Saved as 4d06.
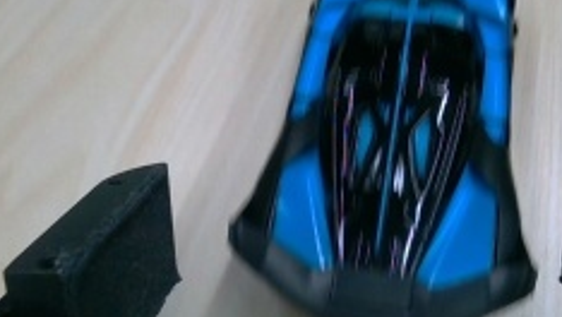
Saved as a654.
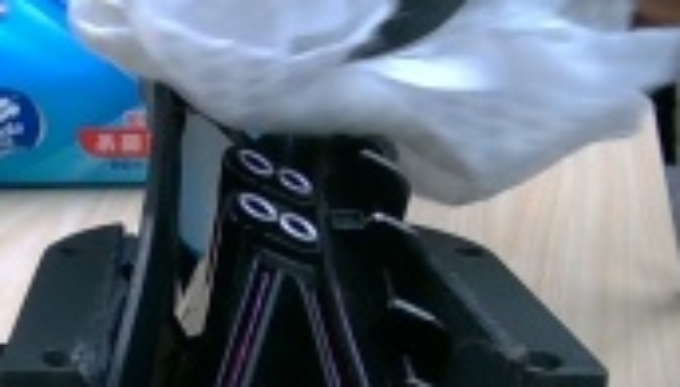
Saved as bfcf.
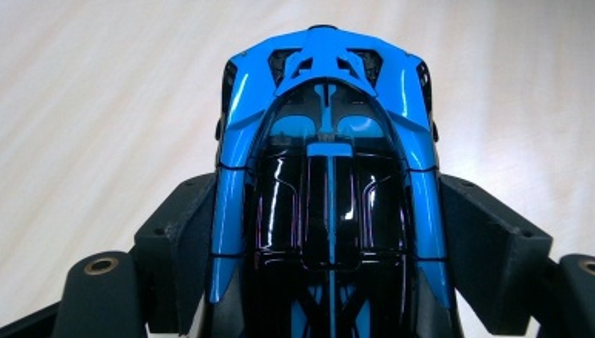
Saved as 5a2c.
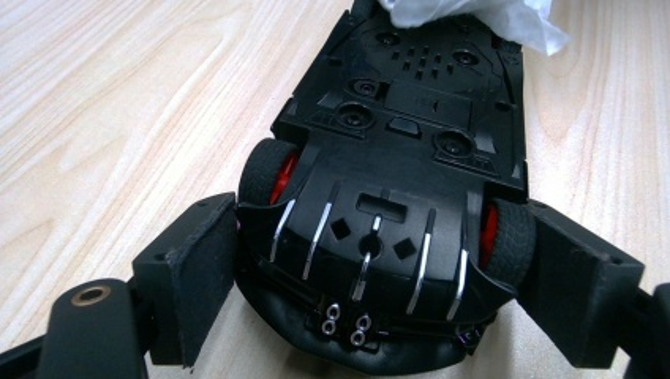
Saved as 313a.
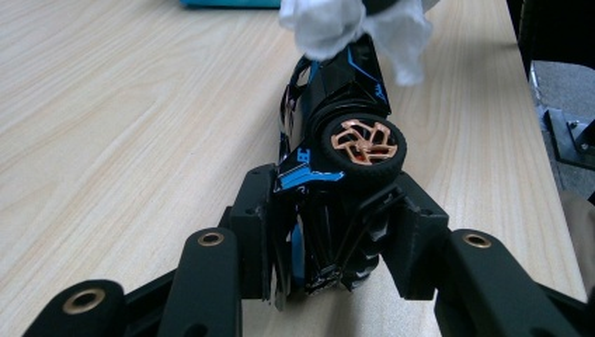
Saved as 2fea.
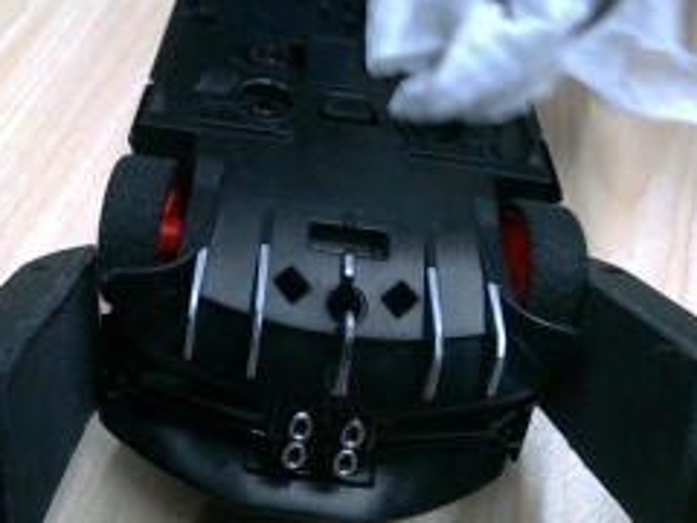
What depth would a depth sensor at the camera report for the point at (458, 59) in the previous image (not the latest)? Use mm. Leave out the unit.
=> 231
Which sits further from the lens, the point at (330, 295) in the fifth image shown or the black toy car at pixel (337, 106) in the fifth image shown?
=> point at (330, 295) in the fifth image shown
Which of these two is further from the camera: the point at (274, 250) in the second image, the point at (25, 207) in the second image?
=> point at (25, 207) in the second image
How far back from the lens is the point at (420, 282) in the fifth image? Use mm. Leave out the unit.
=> 74
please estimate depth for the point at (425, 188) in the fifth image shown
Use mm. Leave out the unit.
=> 151
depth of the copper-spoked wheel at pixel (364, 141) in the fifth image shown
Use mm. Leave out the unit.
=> 69
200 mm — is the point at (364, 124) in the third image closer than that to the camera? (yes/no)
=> yes
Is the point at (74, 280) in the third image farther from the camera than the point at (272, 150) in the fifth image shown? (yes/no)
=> no
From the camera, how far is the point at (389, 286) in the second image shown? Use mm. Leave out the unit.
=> 90
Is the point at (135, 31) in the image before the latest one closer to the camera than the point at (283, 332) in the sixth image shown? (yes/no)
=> no
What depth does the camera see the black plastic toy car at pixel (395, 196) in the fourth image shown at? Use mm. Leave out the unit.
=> 73
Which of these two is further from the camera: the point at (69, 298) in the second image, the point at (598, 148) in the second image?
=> point at (598, 148) in the second image
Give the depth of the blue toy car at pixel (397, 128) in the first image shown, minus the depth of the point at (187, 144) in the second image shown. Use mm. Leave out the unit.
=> 46
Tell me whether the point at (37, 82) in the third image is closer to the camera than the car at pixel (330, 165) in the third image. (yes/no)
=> no
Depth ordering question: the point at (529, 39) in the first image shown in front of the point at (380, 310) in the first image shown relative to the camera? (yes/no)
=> no
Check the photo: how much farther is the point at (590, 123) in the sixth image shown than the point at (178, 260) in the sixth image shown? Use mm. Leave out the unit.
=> 86
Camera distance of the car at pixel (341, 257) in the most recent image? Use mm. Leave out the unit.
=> 76
